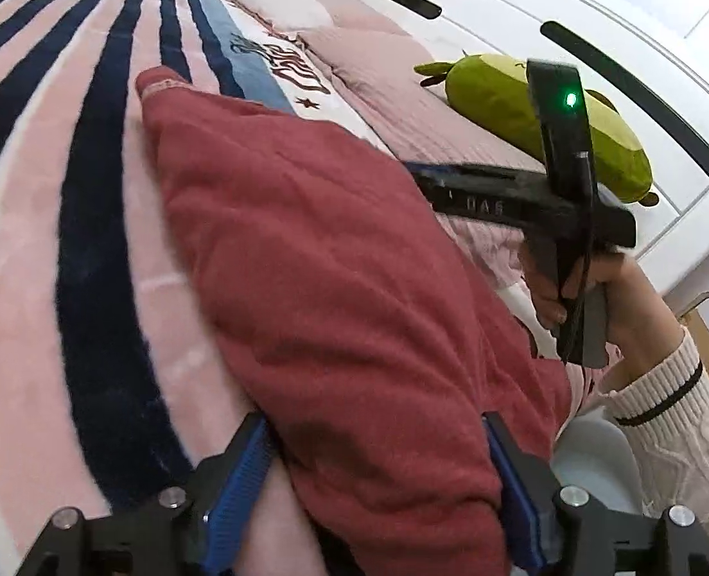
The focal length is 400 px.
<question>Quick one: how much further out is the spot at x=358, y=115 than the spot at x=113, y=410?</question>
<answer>41.2 cm</answer>
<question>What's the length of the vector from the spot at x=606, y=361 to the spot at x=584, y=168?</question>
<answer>14.8 cm</answer>
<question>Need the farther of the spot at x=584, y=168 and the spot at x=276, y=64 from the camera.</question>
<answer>the spot at x=276, y=64</answer>
